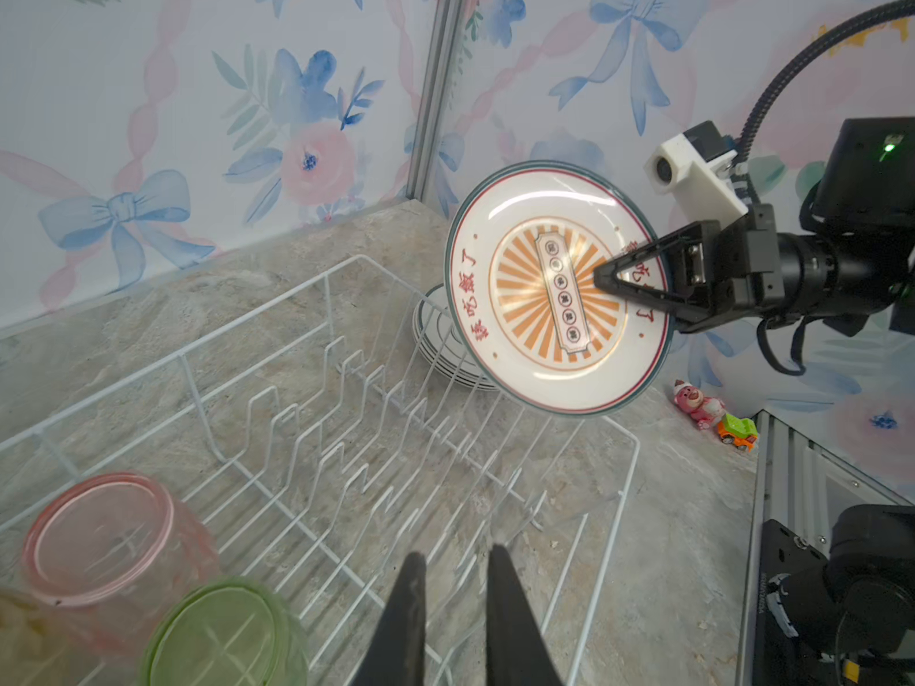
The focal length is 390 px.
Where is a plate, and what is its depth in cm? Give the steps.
Position in the image: (570, 345)
Edge pixels: (533, 161), (576, 414)
Span in pixels = √((576 - 533)² + (414 - 161)²) = 257 px
True span ≈ 17.6 cm
Distance from the camera = focal length · true span / span in pixels = 390 · 17.6 / 257 = 26.7 cm
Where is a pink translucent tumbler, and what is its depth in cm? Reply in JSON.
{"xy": [120, 552], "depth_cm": 20.1}
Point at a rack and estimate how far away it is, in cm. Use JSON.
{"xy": [336, 458], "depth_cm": 38.4}
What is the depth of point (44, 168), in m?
0.366
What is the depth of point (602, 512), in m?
0.422
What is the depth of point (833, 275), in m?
0.271
